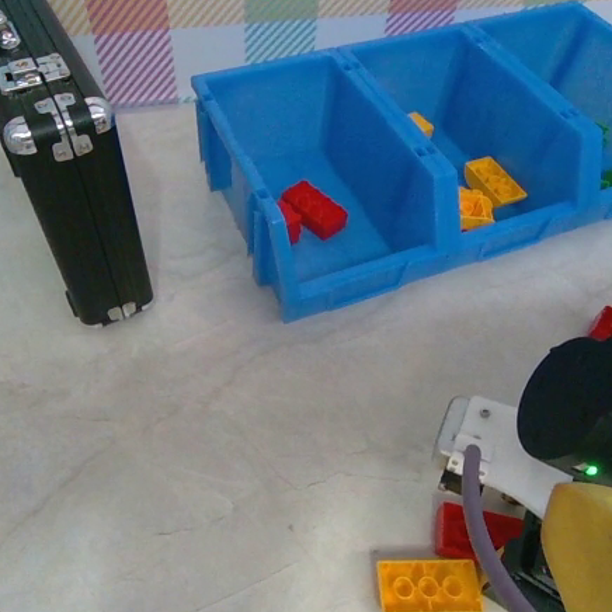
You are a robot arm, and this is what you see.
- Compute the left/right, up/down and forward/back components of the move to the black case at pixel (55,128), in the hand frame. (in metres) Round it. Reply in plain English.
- 0.12 m to the left, 0.03 m up and 0.26 m forward in the hand's frame.
